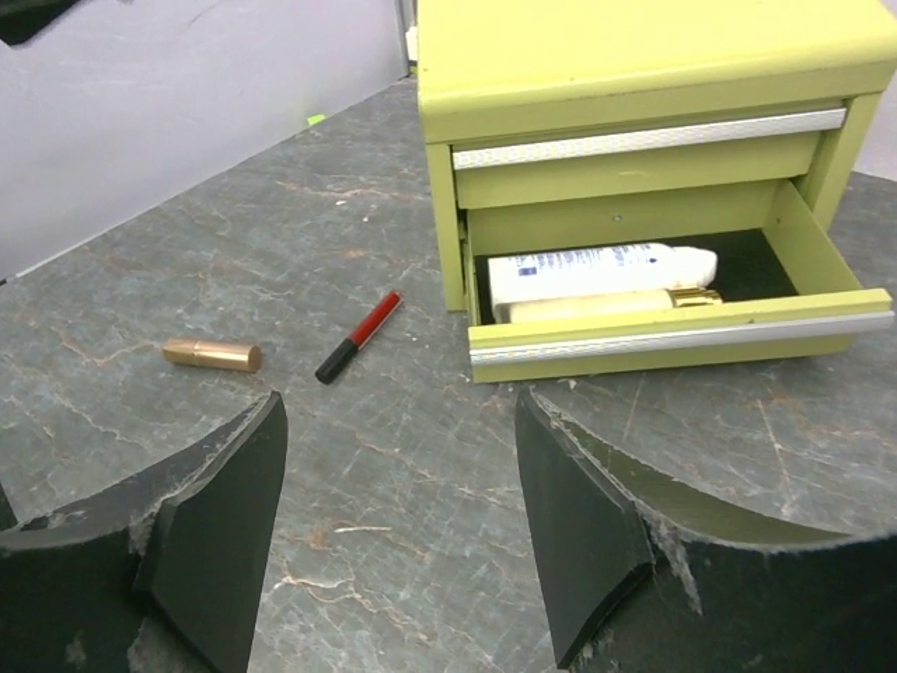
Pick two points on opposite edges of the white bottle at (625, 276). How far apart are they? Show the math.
True span ≈ 15.6 cm
Edge pixels: (489, 290), (717, 267)
Apparent span = √((717 - 489)² + (290 - 267)²) = 229 px
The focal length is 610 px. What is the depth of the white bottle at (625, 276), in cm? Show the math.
Distance = focal length · true span / apparent span = 610 · 15.6 / 229 = 41.6 cm
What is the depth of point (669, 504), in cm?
8.0
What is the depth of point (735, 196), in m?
0.447
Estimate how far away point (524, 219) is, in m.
0.464
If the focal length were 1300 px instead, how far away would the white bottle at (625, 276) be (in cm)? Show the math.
Distance = focal length · true span / apparent span = 1300 · 15.6 / 229 = 88.6 cm
